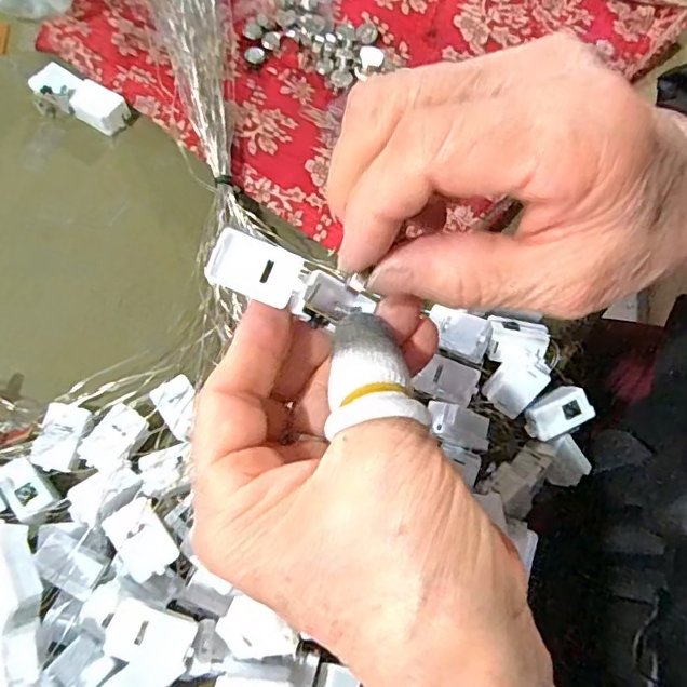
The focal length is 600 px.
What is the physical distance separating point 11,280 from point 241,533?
0.675 ft

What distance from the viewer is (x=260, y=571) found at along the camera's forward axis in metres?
0.151

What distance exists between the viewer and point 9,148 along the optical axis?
12.22 inches

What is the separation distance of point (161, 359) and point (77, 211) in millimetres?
93

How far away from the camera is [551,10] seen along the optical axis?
1.071ft

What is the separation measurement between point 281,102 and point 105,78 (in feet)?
0.314

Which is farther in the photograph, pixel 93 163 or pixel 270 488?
pixel 93 163

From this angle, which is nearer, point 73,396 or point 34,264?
point 73,396

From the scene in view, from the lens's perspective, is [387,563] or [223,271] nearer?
[387,563]

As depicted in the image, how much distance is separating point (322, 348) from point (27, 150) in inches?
8.36

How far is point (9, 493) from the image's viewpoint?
239 millimetres

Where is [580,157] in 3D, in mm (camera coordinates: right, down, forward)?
(55, -43, 139)

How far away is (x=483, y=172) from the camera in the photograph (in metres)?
0.143

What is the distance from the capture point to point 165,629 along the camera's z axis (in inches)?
7.94

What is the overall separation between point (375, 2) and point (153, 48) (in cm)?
12.1

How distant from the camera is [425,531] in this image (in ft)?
0.471

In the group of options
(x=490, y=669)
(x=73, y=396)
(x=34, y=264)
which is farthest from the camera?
(x=34, y=264)

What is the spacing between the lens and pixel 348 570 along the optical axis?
0.479 feet

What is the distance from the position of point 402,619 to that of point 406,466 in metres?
0.035

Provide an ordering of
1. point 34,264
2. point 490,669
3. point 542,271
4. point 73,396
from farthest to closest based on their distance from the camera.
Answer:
point 34,264 > point 73,396 > point 542,271 > point 490,669

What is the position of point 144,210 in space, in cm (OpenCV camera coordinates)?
(-9.7, -6.5, 29.5)

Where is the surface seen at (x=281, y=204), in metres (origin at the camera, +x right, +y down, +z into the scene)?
(-0.030, -0.067, 0.292)

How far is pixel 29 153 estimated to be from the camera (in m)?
0.309
